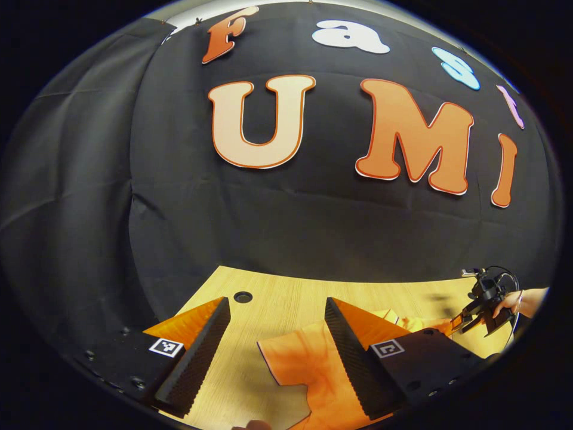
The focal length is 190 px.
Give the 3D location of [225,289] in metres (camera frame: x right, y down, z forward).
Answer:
(-0.191, 0.266, 0.538)

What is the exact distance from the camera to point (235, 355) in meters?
0.299

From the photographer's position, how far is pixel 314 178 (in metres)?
0.491

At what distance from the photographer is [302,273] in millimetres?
619

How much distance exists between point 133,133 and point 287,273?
77.8cm

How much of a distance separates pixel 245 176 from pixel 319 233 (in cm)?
28.7

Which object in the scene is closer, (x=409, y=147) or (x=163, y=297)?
(x=409, y=147)

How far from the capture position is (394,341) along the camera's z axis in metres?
0.065

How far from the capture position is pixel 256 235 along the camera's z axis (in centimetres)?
59.8

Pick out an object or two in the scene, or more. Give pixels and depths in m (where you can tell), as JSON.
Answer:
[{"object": "shirt", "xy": [302, 371]}, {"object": "black cloth wall", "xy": [284, 221], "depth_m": 0.559}]

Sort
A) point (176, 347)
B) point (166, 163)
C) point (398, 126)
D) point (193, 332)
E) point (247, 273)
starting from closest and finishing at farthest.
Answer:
point (176, 347) < point (193, 332) < point (398, 126) < point (166, 163) < point (247, 273)

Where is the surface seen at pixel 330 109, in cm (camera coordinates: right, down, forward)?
(11.3, -30.0, 40.3)

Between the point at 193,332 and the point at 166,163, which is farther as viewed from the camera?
the point at 166,163

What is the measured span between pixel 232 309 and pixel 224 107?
0.672m

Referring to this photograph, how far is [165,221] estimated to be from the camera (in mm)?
548

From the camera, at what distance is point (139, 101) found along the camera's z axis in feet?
1.290

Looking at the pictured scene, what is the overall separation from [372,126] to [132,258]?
0.870 meters

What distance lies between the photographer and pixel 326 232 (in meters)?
0.543
